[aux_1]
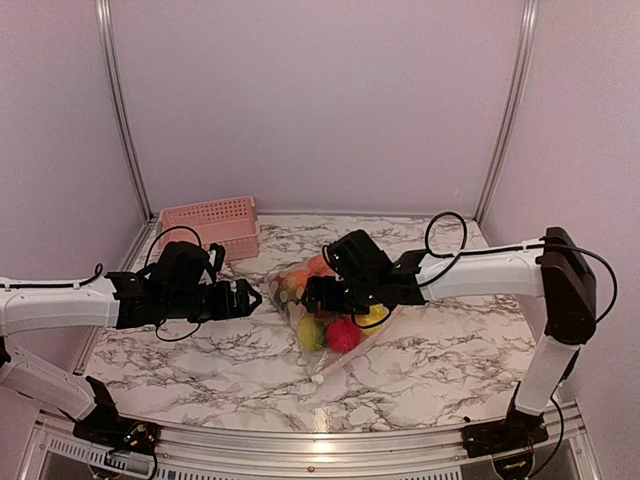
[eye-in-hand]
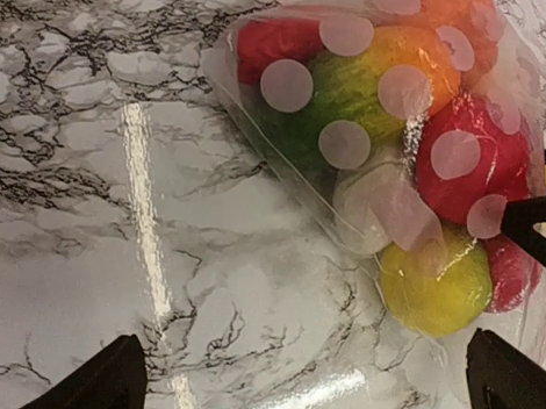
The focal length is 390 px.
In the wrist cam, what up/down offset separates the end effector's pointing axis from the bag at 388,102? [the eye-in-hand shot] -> Shift 3.4 cm up to line up.
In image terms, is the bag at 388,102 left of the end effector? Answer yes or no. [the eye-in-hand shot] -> no
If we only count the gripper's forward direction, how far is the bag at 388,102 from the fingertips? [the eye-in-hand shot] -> 12.0 cm forward.
